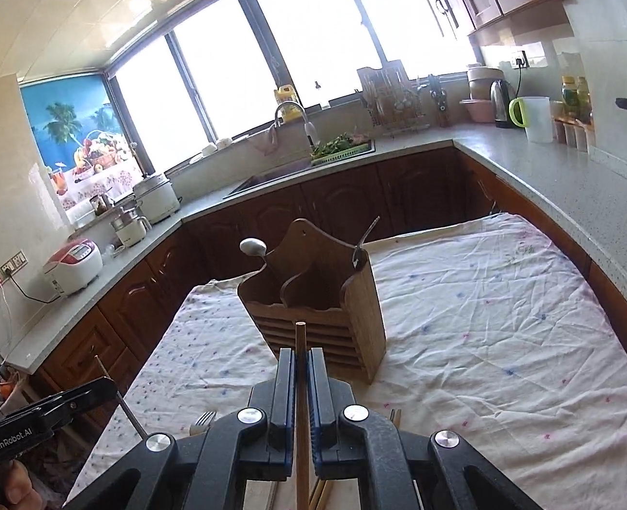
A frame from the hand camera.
i need the depth for the rice cooker at pixel (74, 260)
(A) 102 centimeters
(B) 203 centimeters
(C) 809 centimeters
(D) 406 centimeters
Answer: (A) 102 centimeters
In the actual world, the rice cooker at pixel (74, 260) is how far from the point at (168, 212)?
(A) 54 centimeters
(B) 126 centimeters
(C) 82 centimeters
(D) 35 centimeters
Answer: (C) 82 centimeters
What is the distance between the camera and the point at (503, 460)?
(A) 18 centimeters
(B) 34 centimeters
Answer: (A) 18 centimeters
How far off is the point at (437, 52) from whoever took this picture?
(A) 67 centimeters
(B) 687 centimeters
(C) 146 centimeters
(D) 316 centimeters
Answer: (C) 146 centimeters
